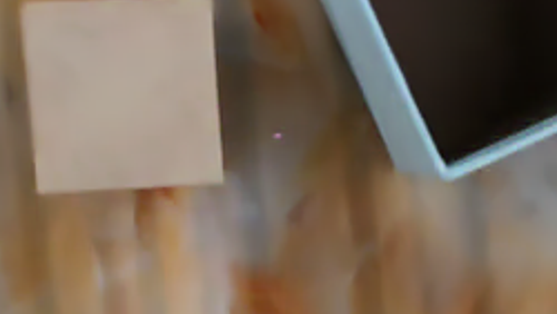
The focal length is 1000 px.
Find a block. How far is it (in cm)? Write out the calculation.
Position in the image: (123, 92)
Opposite edges: (31, 98), (217, 88)
Apparent size = √((217 - 31)² + (98 - 88)²) = 186 px
Physical size ≈ 5.7 cm
Depth = focal length × physical size / apparent size = 1000 × 5.7 / 186 = 30.6 cm
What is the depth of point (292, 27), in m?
0.36
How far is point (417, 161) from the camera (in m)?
0.33
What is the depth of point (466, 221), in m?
0.36
